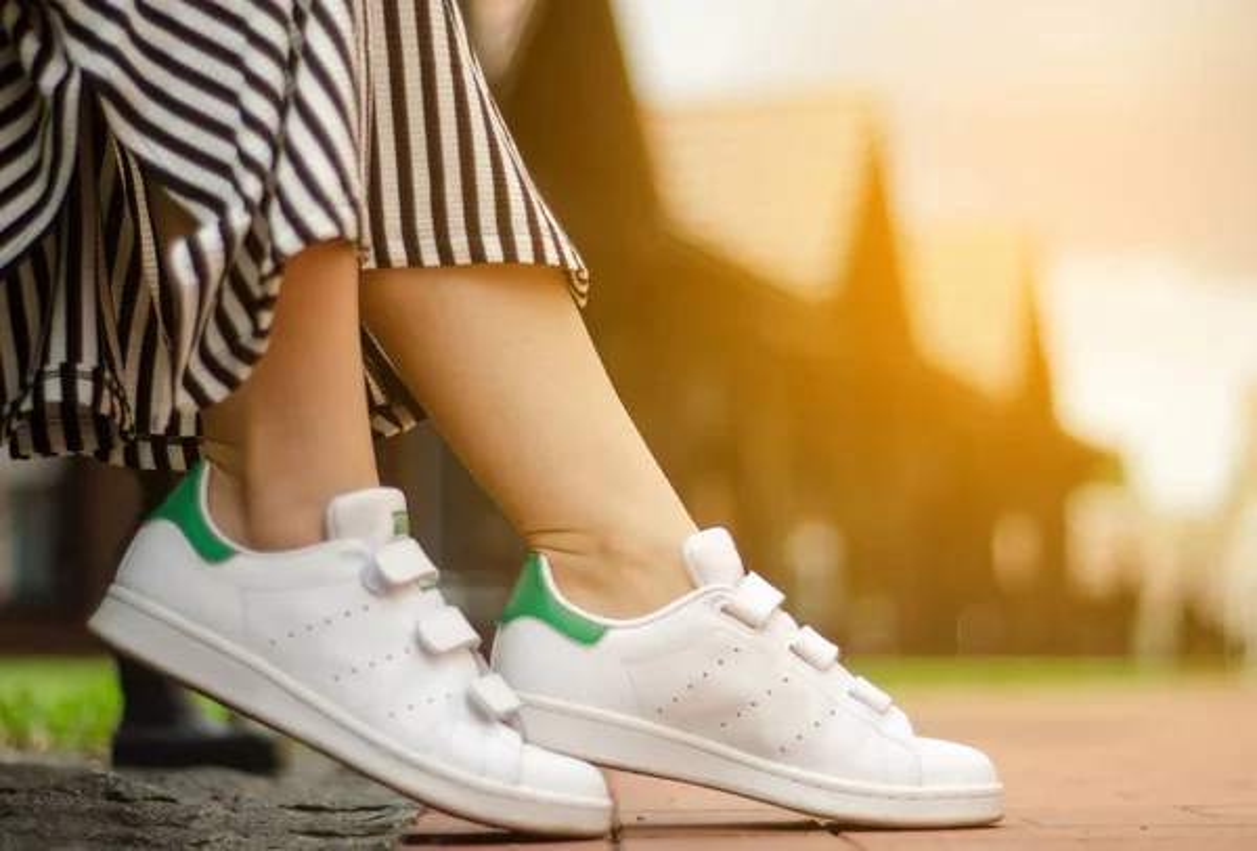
Along the viewing direction, how far away is the white rubber sole at (x=327, y=719) in feet? About 4.2 feet.
How far does the camera sit from the white sneaker at (x=344, y=657) in feet? About 4.2 feet from the camera.
How far is point (x=36, y=275) from me, looking through this camera in feet? 4.3 feet or so.
Distance of point (x=260, y=487) from the lens in feet? Somewhere near 4.3 feet.
please estimate depth for point (x=32, y=124)
Answer in feet. It's roughly 4.1 feet from the lens.
What distance separates point (x=32, y=124) from the white rubber sole at (x=327, y=719) in feet? Close to 1.0 feet.
For the log: distance between point (x=36, y=275) and the white sneaker at (x=344, y=657) in feet? roughly 0.8 feet
